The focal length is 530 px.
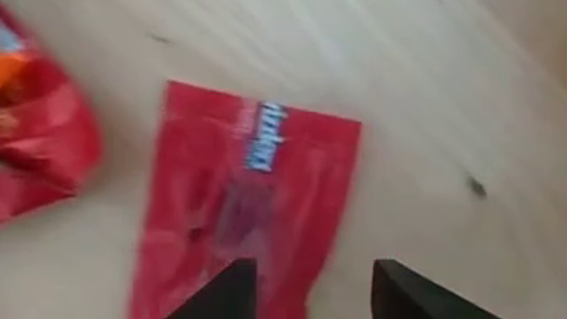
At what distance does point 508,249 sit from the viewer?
0.473 feet

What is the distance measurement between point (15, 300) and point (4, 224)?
0.079 ft

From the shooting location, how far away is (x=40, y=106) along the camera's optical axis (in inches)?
5.24

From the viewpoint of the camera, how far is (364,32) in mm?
149

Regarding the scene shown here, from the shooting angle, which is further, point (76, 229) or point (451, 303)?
point (76, 229)

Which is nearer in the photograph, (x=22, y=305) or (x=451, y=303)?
(x=451, y=303)

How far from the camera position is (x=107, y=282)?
158mm

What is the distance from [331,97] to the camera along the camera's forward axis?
0.15 meters

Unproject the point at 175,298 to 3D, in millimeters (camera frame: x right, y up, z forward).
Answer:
(-32, -41, 152)

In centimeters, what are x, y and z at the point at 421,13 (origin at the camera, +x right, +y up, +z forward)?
(3.8, 4.0, 14.7)

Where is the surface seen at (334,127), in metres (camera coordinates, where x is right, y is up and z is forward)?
(0.014, 0.009, 0.148)

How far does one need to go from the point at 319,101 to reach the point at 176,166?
4.6 cm

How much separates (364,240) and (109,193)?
3.03 inches

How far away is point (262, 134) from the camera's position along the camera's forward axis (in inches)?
5.94

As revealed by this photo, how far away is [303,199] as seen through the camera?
14.9 centimetres

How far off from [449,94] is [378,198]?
0.112ft

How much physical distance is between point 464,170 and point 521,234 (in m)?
0.02

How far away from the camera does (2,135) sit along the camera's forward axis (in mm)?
134

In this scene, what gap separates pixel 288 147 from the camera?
5.90 inches
